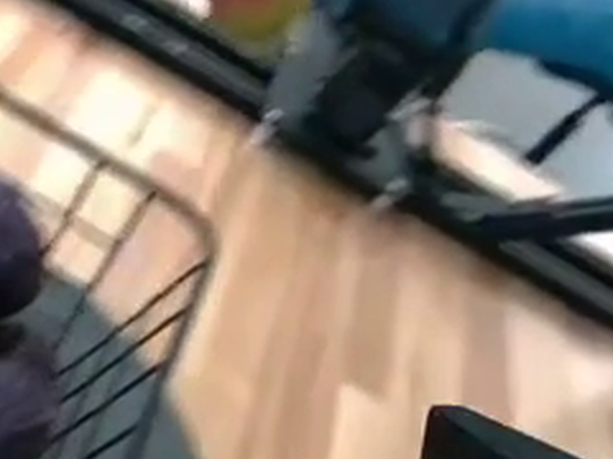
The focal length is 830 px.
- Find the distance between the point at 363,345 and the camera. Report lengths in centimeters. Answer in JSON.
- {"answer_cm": 54.9}
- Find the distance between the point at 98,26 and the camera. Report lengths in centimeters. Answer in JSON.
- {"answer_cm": 62.1}
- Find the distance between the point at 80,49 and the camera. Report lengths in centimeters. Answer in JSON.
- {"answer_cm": 59.3}
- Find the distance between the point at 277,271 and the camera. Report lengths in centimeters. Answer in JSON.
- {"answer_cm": 55.0}
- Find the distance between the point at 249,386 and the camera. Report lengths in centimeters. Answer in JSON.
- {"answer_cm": 46.9}
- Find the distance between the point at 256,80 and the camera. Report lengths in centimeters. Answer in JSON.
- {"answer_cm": 67.1}
